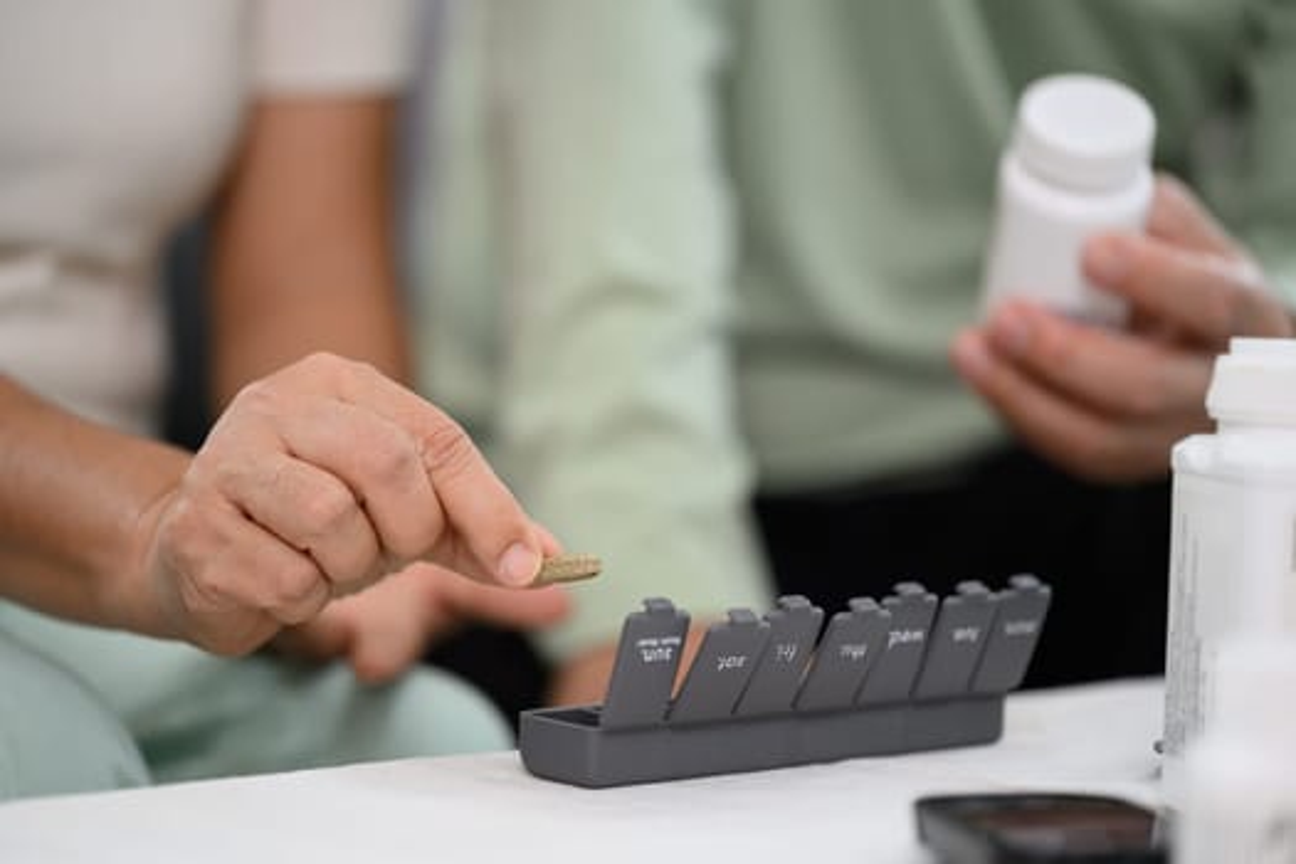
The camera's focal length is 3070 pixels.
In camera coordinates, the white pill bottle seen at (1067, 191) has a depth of 103.5 cm.
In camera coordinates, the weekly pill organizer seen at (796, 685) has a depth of 85.1 cm.
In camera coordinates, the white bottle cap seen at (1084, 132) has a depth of 103.0 cm.
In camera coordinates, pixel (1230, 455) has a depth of 79.4 cm.
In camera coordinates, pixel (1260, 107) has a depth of 140.5 cm.
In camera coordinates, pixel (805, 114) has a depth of 140.7 cm.
